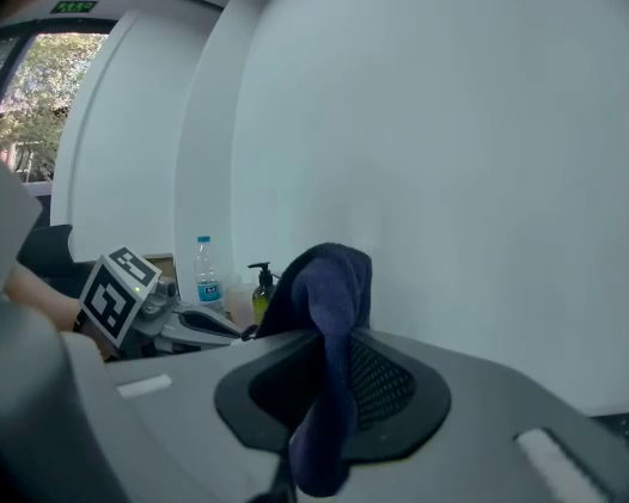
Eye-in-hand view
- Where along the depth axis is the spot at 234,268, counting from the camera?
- About 647mm.
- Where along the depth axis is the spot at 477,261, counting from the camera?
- About 149mm.
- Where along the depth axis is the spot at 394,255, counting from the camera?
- About 223mm.
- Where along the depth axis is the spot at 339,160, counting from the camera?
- About 274mm.
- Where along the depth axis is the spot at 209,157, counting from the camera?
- About 560mm.
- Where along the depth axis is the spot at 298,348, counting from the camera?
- About 82mm.
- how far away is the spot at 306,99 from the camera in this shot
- About 316mm.
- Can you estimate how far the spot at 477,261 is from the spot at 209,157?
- About 771mm.
